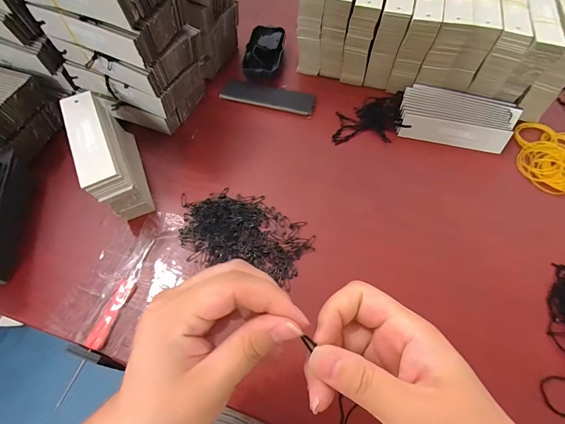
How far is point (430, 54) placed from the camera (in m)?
0.413

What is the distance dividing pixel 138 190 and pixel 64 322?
14.1cm

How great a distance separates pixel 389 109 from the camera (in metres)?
0.442

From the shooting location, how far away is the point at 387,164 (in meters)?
0.417

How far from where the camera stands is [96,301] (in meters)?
0.318

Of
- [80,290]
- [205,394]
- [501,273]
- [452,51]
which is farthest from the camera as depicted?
[452,51]

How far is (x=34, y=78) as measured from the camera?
381 mm

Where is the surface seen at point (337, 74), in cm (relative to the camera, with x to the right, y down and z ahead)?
(8.1, -20.0, 48.3)

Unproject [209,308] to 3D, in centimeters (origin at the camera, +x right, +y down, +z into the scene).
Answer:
(-3.6, 4.8, 16.4)

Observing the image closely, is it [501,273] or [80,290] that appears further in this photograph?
[501,273]

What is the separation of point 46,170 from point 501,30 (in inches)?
21.62

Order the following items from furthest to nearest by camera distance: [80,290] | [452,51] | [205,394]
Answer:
[452,51]
[80,290]
[205,394]

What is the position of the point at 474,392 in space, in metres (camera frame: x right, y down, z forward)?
(0.089, 0.083, 0.154)

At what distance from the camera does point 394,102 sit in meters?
0.448

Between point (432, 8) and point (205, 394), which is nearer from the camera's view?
point (205, 394)

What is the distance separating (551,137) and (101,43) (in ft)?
1.759

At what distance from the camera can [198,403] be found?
0.524ft

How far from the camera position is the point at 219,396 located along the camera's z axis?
6.44 inches

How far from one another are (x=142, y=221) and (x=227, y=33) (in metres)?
0.304

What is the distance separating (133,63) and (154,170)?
123 millimetres

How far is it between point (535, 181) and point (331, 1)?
1.078 ft

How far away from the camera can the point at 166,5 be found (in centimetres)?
32.2

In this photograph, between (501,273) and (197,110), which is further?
(197,110)
